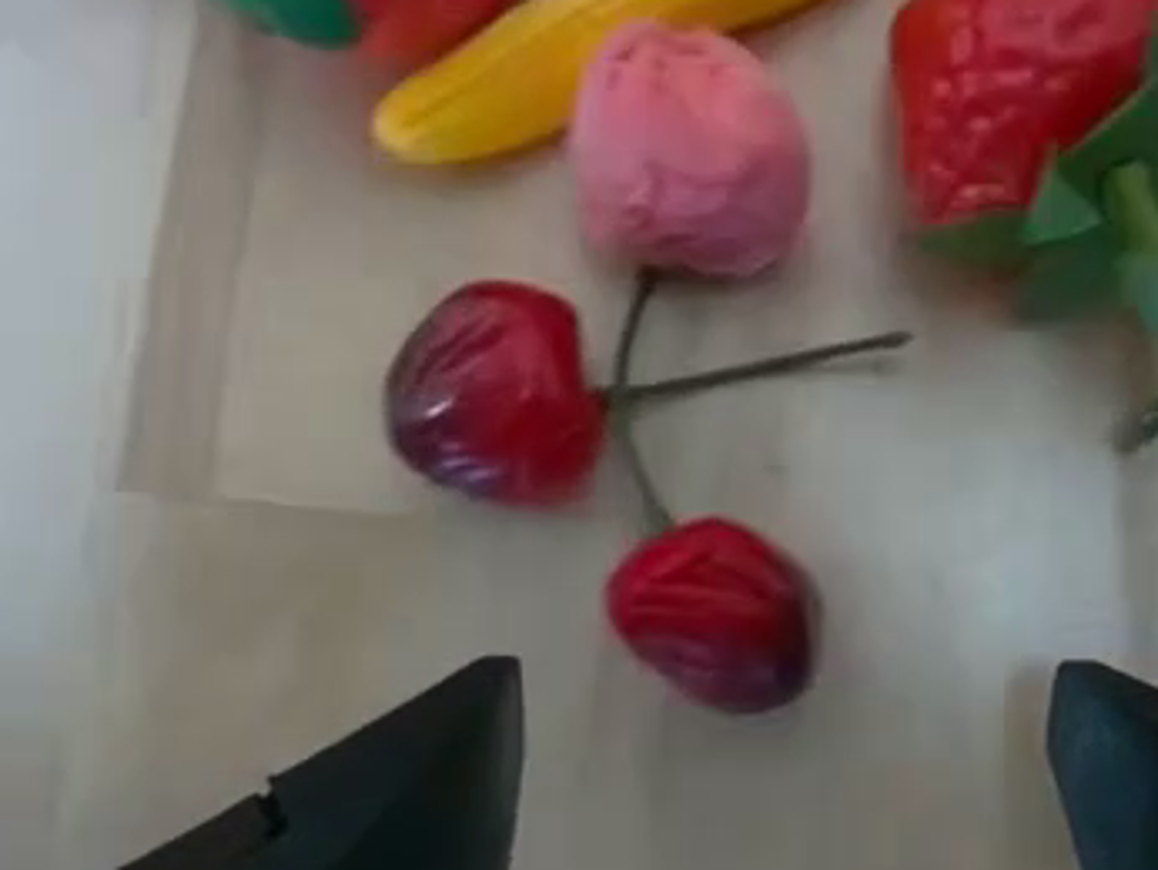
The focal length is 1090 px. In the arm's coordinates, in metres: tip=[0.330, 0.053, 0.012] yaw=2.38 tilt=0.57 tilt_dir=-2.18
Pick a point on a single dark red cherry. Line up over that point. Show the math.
Single dark red cherry: pixel (711, 614)
Where the gripper would land: (792, 705)
Error right in the image ≈ -0.008 m
Error up in the image ≈ 0.009 m
Image right, in the arm's axes = (cos(yaw), sin(yaw)) = (cos(2.38), sin(2.38)) = (-0.724, 0.690)
Image up, in the arm's axes = (-sin(yaw), cos(yaw)) = (-0.690, -0.724)
Move = error right * image right + error up * image up = -0.008 * (-0.724, 0.690) + 0.009 * (-0.690, -0.724) = (0.000, -0.012) m
Target = tip + move = (0.330, 0.053) + (0.000, -0.012) = (0.330, 0.041) m
Distance to move = sqrt(0.000^2 + (-0.012)^2) = 0.012 m
Lined up before moving (within 0.02 m)? 0.012 < 0.02, so yes
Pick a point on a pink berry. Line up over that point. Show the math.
Pink berry: pixel (684, 152)
Where the gripper would land: (792, 705)
Error right in the image ≈ -0.010 m
Error up in the image ≈ 0.054 m
Image right, in the arm's axes = (cos(yaw), sin(yaw)) = (cos(2.38), sin(2.38)) = (-0.724, 0.690)
Image up, in the arm's axes = (-sin(yaw), cos(yaw)) = (-0.690, -0.724)
Move = error right * image right + error up * image up = -0.010 * (-0.724, 0.690) + 0.054 * (-0.690, -0.724) = (-0.030, -0.046) m
Target = tip + move = (0.330, 0.053) + (-0.030, -0.046) = (0.300, 0.007) m
Distance to move = sqrt((-0.030)^2 + (-0.046)^2) = 0.055 m
Lined up before moving (within 0.02 m)? 0.055 >= 0.02, so no
